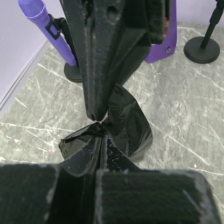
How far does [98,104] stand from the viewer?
13.6 centimetres

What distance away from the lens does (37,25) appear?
40.5 cm

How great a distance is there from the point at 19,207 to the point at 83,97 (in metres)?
0.546

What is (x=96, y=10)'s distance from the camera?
10.4cm

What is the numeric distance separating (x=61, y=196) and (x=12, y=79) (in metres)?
0.703

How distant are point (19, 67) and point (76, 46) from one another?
0.625m

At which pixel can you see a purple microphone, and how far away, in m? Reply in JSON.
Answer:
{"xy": [40, 22], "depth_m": 0.394}

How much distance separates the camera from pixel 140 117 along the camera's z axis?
18.5 centimetres

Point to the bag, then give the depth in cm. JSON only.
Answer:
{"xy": [126, 122], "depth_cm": 16.9}

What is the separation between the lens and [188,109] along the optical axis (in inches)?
20.14

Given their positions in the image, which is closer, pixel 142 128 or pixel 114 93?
pixel 114 93

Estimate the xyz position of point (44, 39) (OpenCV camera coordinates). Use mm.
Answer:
(-269, -285, 718)

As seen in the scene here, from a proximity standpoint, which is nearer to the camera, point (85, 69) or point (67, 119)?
point (85, 69)

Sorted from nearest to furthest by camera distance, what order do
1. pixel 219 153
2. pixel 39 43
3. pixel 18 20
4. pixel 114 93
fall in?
pixel 114 93 < pixel 219 153 < pixel 18 20 < pixel 39 43

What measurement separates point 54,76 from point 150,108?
0.340 m

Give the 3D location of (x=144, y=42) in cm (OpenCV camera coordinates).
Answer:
(2.6, -5.7, 14.9)

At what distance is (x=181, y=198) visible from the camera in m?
0.031

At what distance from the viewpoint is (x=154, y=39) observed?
151mm

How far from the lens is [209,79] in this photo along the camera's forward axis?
0.551m
